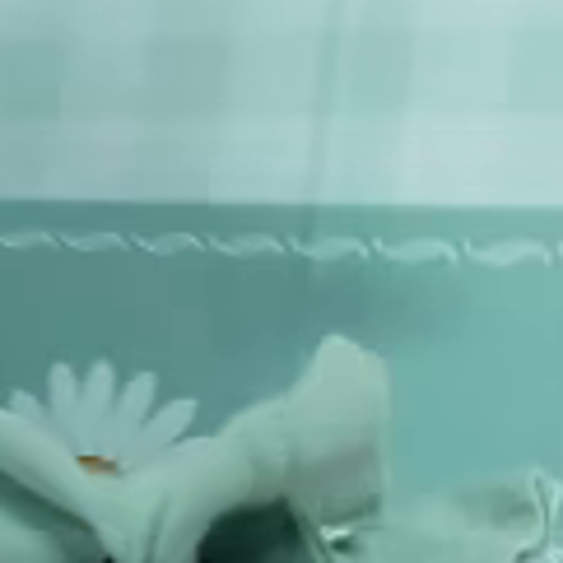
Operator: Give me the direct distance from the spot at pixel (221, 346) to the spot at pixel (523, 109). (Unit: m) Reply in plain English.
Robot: A string stretched from the spot at pixel (221, 346) to the spot at pixel (523, 109) would measure 0.157 metres.
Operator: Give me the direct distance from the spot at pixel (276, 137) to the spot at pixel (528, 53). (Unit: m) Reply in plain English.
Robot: A string stretched from the spot at pixel (276, 137) to the spot at pixel (528, 53) would measure 0.108 metres.
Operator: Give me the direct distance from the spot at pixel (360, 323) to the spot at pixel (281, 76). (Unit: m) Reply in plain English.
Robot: A string stretched from the spot at pixel (360, 323) to the spot at pixel (281, 76) would measure 0.120 metres.
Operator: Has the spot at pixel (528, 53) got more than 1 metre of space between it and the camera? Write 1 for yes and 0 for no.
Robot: 0
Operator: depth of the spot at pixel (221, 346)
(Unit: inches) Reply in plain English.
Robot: The spot at pixel (221, 346) appears at a camera distance of 17.9 inches.
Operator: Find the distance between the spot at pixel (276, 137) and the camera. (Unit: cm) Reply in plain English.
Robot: The distance from the camera to the spot at pixel (276, 137) is 48.0 centimetres.
